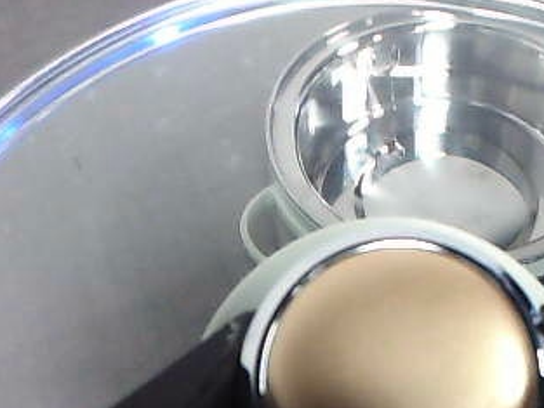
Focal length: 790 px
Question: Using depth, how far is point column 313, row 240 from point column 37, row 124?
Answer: Roughly 4.0 inches.

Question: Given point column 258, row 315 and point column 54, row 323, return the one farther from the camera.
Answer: Point column 54, row 323 is more distant.

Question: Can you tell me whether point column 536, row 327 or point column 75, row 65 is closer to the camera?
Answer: Going with point column 536, row 327.

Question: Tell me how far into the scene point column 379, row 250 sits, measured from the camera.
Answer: Looks like 4.5 inches.

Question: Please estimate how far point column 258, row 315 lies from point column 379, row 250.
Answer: Roughly 0.8 inches in a straight line.

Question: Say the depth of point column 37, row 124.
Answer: It's roughly 7.9 inches from the lens.

